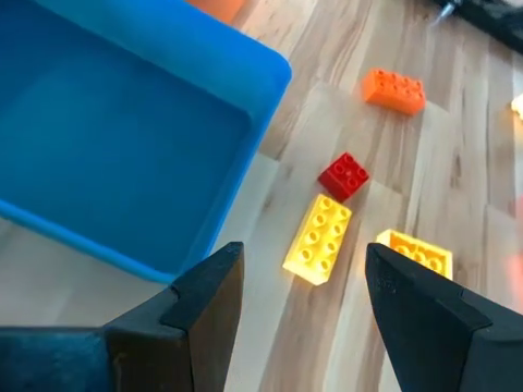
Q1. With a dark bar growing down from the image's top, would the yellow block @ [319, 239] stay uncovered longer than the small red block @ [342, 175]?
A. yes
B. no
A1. A

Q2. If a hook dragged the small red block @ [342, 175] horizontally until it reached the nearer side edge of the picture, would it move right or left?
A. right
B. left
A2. A

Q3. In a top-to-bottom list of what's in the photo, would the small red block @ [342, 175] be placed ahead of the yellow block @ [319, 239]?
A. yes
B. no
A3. A

